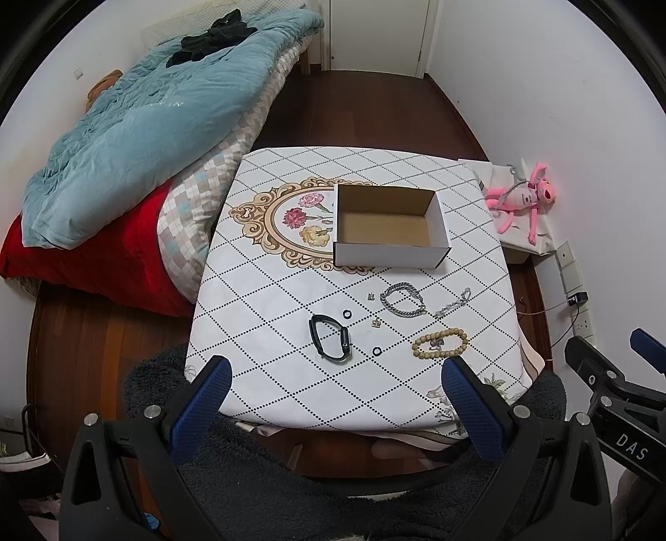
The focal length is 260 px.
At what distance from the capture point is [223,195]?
21.14 inches

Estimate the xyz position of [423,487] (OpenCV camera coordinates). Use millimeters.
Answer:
(135, 313, 279)

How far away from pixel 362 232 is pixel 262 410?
1.116 feet

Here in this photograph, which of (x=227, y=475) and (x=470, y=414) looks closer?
(x=470, y=414)

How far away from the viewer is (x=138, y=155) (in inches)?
13.87

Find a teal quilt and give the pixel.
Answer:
(137,121)

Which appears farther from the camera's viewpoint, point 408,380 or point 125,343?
point 125,343

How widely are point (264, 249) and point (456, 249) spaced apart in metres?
0.353

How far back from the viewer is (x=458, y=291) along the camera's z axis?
0.410 meters

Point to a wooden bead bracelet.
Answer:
(440, 343)

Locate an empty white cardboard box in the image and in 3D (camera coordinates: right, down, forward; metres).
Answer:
[389,227], at (0.101, -0.102, 0.456)

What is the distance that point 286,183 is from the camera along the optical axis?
19.80 inches

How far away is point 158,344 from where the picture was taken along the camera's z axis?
79.4cm

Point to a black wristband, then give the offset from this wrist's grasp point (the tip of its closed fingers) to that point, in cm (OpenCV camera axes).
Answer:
(330, 338), offset (-0.7, 4.9, 24.7)

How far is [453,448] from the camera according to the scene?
377 millimetres

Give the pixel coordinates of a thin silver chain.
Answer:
(453, 304)

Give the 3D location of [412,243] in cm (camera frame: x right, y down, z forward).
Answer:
(14.0, -7.1, 44.3)

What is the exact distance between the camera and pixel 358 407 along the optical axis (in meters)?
0.337

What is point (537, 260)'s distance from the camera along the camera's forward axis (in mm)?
822

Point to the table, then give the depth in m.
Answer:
[271, 300], 0.400 m

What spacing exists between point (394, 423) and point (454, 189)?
0.493 metres

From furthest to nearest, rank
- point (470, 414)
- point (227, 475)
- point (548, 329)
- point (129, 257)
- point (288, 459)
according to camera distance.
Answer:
point (548, 329)
point (288, 459)
point (129, 257)
point (227, 475)
point (470, 414)

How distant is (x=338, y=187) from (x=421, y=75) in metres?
2.347
